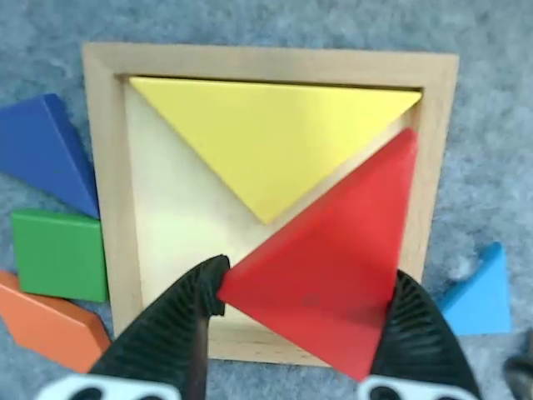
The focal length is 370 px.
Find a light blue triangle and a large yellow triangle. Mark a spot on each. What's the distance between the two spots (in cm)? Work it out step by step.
Light blue triangle: at (479, 291), depth ≈ 14.1 cm
Large yellow triangle: at (267, 137), depth ≈ 13.1 cm
Difference in the image plane ≈ 9.6 cm
Depth difference = 14.1 − 13.1 = 1.0 cm
Total distance = √(difference in the image plane² + depth difference²) = √(9.6² + 1.0²) = 9.7 cm
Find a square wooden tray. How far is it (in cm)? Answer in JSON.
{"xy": [103, 166], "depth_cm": 13.9}
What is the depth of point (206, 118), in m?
0.130
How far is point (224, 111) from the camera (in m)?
0.129
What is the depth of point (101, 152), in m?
0.137
